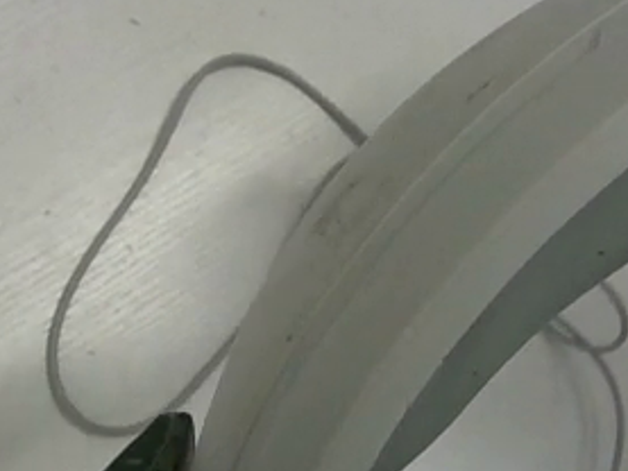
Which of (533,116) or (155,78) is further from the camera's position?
(155,78)

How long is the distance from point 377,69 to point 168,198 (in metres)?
0.135

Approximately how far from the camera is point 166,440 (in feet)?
0.402

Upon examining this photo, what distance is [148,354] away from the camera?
1.252 ft

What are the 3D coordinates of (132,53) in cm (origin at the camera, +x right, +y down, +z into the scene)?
(-8.4, -8.3, 40.8)

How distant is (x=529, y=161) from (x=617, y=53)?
0.014m

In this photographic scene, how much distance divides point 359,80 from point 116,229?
5.93 inches

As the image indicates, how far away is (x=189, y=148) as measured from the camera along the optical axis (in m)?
0.410

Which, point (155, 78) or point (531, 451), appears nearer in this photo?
point (155, 78)

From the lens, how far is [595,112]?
8.1cm

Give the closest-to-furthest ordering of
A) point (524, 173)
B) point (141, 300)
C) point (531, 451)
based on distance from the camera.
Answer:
point (524, 173), point (141, 300), point (531, 451)

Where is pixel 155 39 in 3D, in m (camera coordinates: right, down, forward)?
(-0.074, -0.090, 0.414)

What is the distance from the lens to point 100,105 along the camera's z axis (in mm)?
396

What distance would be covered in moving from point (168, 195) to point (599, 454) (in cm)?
27.2

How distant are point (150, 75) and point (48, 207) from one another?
0.261 feet

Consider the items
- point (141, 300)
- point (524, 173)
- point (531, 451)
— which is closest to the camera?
point (524, 173)

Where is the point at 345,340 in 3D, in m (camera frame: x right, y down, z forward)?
(0.003, 0.010, 0.083)

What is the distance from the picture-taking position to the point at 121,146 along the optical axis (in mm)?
396

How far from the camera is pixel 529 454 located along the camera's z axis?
1.501 ft

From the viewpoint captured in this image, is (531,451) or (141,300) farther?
(531,451)

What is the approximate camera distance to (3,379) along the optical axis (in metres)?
0.353

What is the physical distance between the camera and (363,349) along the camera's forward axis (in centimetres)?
8.2

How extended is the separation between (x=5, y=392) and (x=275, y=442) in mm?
297
